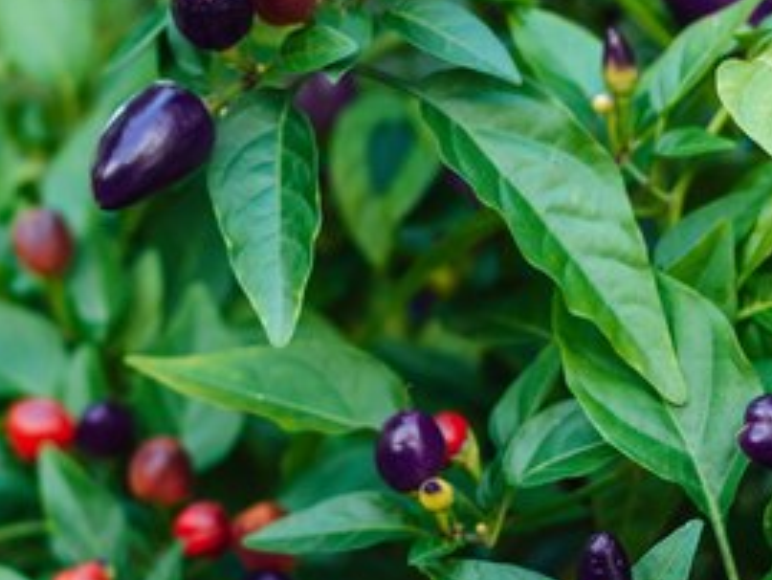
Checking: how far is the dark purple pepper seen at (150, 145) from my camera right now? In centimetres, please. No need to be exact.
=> 45
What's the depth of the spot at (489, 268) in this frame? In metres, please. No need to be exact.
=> 0.55
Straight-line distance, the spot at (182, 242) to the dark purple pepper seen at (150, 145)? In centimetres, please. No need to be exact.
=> 10
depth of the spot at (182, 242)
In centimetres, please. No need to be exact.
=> 55
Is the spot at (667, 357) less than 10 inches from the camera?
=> no
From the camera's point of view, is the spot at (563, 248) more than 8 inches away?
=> yes
